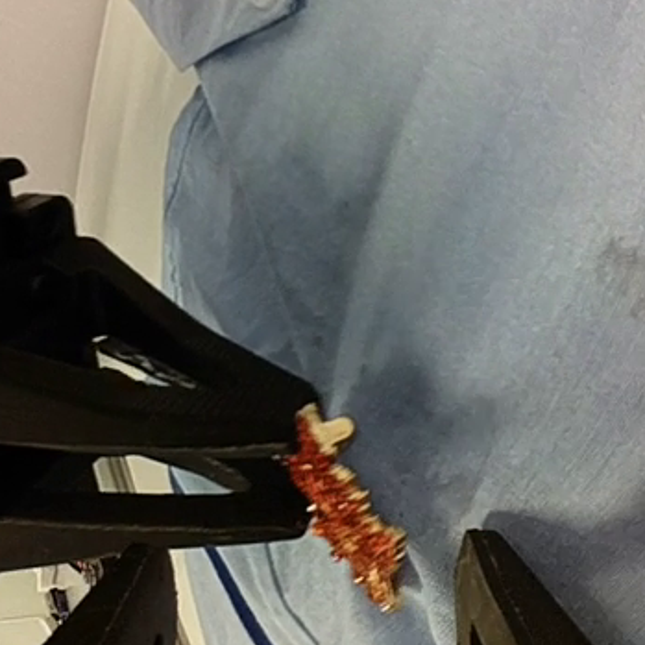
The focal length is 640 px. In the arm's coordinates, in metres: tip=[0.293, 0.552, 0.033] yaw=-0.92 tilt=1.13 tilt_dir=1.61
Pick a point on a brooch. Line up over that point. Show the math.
Brooch: pixel (346, 516)
Where the gripper would land: (409, 546)
Gap right in the picture ≈ -0.011 m
Gap up in the picture ≈ 0.004 m
Picture right, in the arm's axes = (cos(yaw), sin(yaw)) = (cos(-0.92), sin(-0.92)) = (0.606, -0.796)
Picture up, in the arm's axes = (-sin(yaw), cos(yaw)) = (0.796, 0.606)
Move = gap right × picture right + gap up × picture up = -0.011 × (0.606, -0.796) + 0.004 × (0.796, 0.606) = (-0.003, 0.011) m
Goal = tip + move = (0.293, 0.552) + (-0.003, 0.011) = (0.290, 0.563) m
Distance to move = √((-0.003)² + 0.011²) = 0.011 m
Lined up to begin with (within 0.02 m)? 0.011 < 0.02, so yes
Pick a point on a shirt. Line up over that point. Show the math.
Shirt: pixel (623, 137)
Where the gripper would land: (409, 546)
Gap right in the picture ≈ 0.041 m
Gap up in the picture ≈ 0.064 m
Picture right, in the arm's axes = (cos(yaw), sin(yaw)) = (cos(-0.92), sin(-0.92)) = (0.606, -0.796)
Picture up, in the arm's axes = (-sin(yaw), cos(yaw)) = (0.796, 0.606)
Move = gap right × picture right + gap up × picture up = 0.041 × (0.606, -0.796) + 0.064 × (0.796, 0.606) = (0.076, 0.006) m
Goal = tip + move = (0.293, 0.552) + (0.076, 0.006) = (0.369, 0.558) m
Distance to move = √(0.076² + 0.006²) = 0.076 m
Lined up to begin with (within 0.02 m)? 0.076 ≥ 0.02, so no
